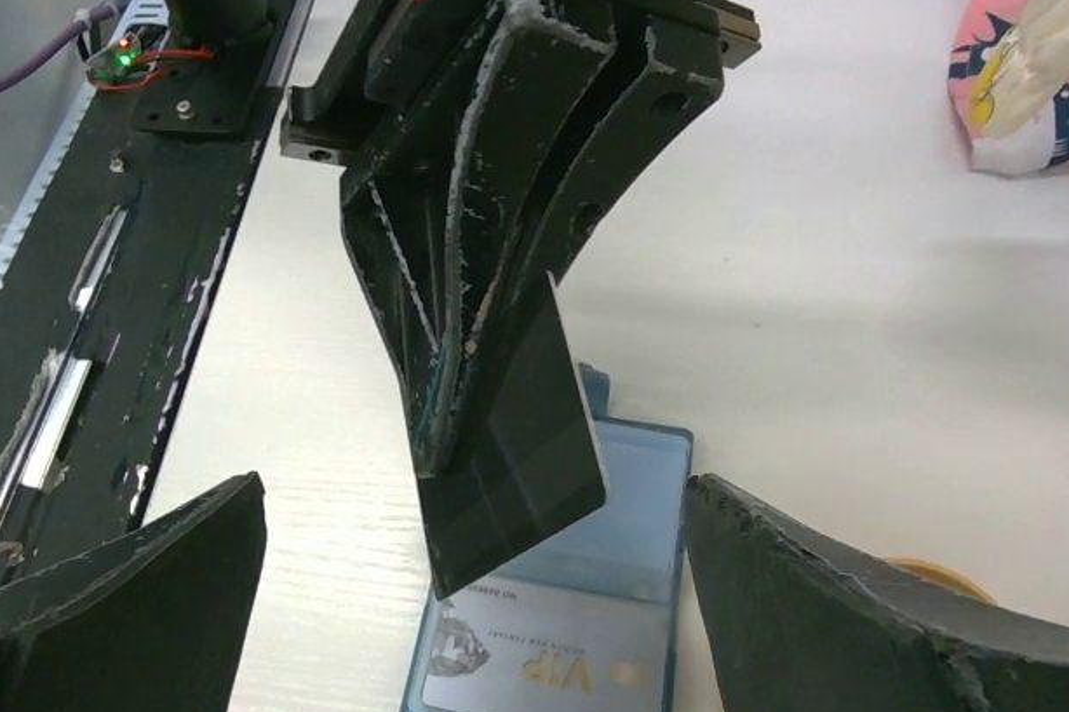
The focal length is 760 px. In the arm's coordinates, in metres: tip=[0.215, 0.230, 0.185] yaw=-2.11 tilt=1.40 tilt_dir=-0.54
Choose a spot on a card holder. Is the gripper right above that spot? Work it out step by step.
Card holder: pixel (537, 700)
Where the gripper would land: (474, 558)
Error right in the image ≈ 0.022 m
Error up in the image ≈ -0.017 m
Image right, in the arm's axes = (cos(yaw), sin(yaw)) = (cos(-2.11), sin(-2.11)) = (-0.513, -0.858)
Image up, in the arm's axes = (-sin(yaw), cos(yaw)) = (0.858, -0.513)
Move = error right * image right + error up * image up = 0.022 * (-0.513, -0.858) + (-0.017) * (0.858, -0.513) = (-0.026, -0.010) m
Goal = tip + move = (0.215, 0.230) + (-0.026, -0.010) = (0.189, 0.220) m
Length of the move = sqrt((-0.026)^2 + (-0.010)^2) = 0.028 m
Lined up (within 0.02 m)? 0.028 >= 0.02, so no
